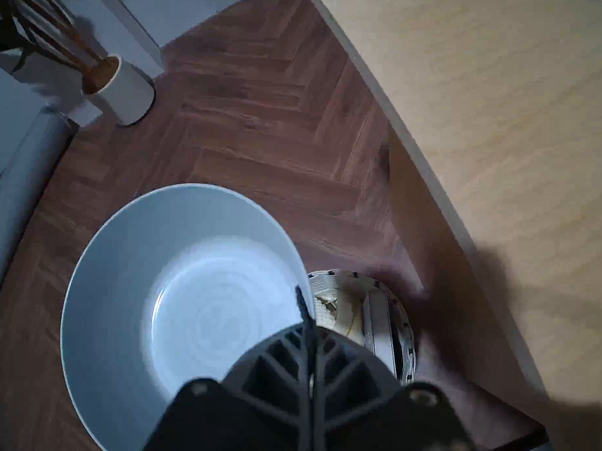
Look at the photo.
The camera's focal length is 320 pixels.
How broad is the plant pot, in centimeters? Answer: 26.4 centimetres
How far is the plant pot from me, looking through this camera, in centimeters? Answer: 114.0 centimetres
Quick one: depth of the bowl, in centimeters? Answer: 17.1 centimetres
